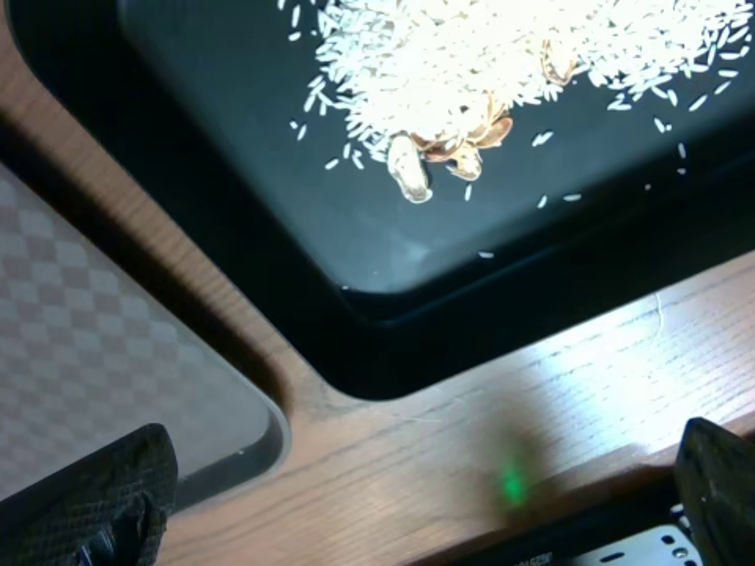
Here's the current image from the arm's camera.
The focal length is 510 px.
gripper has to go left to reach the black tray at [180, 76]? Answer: Yep
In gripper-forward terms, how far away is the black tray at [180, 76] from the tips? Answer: Approximately 123 mm
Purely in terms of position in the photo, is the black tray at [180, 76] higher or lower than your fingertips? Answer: Higher
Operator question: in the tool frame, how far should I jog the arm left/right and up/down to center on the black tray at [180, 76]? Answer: Left 85 mm and up 62 mm
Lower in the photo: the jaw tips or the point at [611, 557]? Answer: The point at [611, 557]
